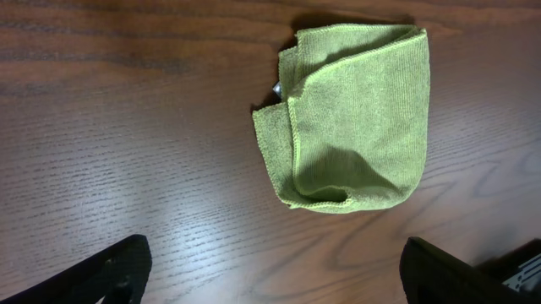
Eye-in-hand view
Ranking the point at (x=234, y=147) and the point at (x=505, y=214) by depth, the farther comes out as the point at (x=505, y=214).
The point at (x=299, y=106) has a depth from the camera of 19.9 cm.
The point at (x=394, y=102) is at a depth of 23.9 cm.
The range from the camera to the point at (x=155, y=113) is 18.8 cm.
Depth-wise, of the point at (x=347, y=124) and the point at (x=68, y=291), the nearer is the point at (x=68, y=291).
The 3D distance between the point at (x=234, y=147) and the point at (x=394, y=102) comes to 14.4 cm.
